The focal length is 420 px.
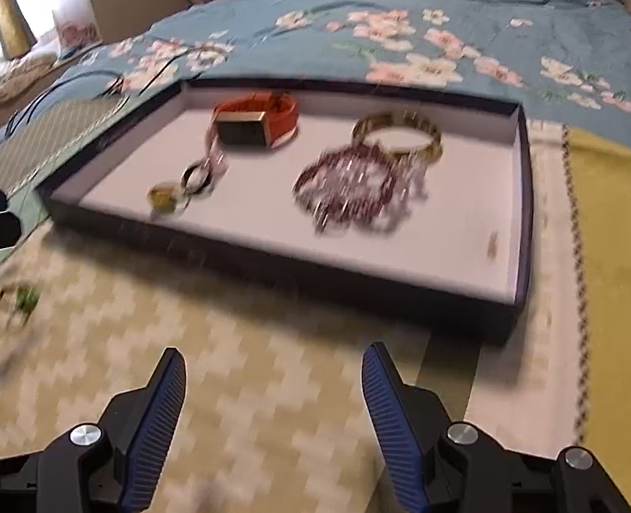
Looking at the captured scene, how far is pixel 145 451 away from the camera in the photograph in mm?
76

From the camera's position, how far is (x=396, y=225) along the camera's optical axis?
21.7cm

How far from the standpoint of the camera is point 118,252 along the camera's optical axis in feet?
0.738

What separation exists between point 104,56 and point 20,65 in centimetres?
129.5

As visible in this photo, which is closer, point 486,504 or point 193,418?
point 486,504

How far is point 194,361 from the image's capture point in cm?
16.9

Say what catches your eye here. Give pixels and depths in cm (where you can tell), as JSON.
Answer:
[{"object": "purple bead bracelet", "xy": [347, 189]}, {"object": "green-stoned ring", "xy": [21, 300]}, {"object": "orange watch", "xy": [256, 122], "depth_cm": 27.3}, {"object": "gold braided bracelet", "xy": [398, 132]}, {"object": "shallow dark-rimmed tray", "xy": [270, 260], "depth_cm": 17.5}]

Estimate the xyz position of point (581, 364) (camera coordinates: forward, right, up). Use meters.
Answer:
(0.147, 0.115, -0.045)

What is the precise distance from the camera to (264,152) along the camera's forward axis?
28.3 cm

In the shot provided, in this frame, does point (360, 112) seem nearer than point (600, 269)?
No

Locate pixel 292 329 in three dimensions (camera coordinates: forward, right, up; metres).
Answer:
(0.177, -0.010, -0.032)

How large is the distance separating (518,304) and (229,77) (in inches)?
11.84

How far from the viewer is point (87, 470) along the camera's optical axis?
0.062 metres

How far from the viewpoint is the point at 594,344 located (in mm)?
152

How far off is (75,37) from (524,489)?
2785mm

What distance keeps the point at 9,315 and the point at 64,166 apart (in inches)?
4.67

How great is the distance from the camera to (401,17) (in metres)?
0.715
